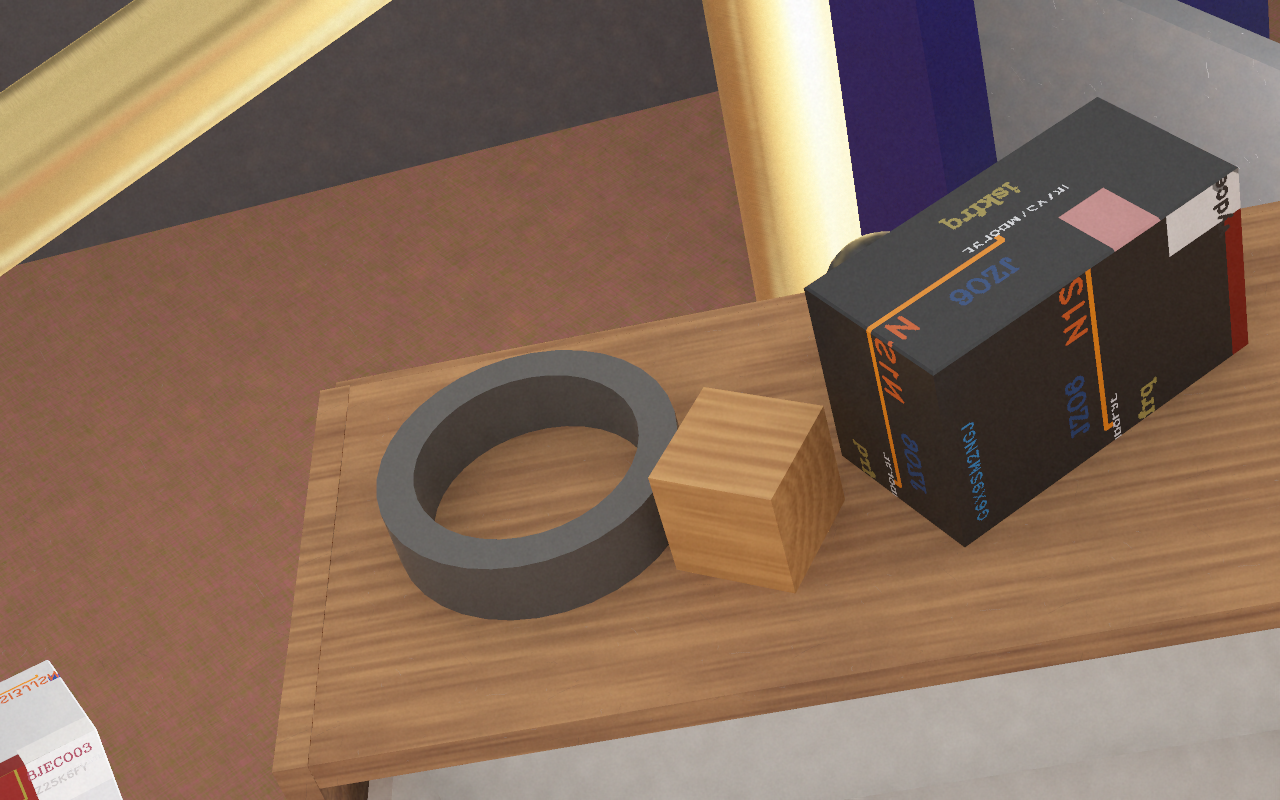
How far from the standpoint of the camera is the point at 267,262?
3.291 metres

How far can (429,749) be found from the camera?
2.193 ft

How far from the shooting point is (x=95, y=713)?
267.2cm

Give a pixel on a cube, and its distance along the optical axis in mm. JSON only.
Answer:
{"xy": [748, 488], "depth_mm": 658}

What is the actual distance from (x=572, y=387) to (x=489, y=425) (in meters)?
0.033

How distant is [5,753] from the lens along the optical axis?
1021 mm

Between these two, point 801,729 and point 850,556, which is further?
point 801,729

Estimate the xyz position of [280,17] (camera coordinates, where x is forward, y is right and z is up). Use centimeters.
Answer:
(89.9, -14.7, 15.6)

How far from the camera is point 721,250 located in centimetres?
306.4

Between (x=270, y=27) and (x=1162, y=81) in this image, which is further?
(x=1162, y=81)

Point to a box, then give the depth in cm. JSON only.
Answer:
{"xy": [1032, 316], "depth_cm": 64.3}

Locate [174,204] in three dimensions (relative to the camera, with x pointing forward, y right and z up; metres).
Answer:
(3.393, -0.718, 0.301)

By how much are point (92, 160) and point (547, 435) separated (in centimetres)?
25.3

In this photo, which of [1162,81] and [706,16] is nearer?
[706,16]

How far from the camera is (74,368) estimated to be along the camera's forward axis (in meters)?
3.203

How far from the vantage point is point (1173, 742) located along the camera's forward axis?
0.750 metres

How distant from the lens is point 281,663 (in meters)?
2.663

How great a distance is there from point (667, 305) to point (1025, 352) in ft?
7.733

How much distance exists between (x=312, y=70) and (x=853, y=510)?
267.4cm
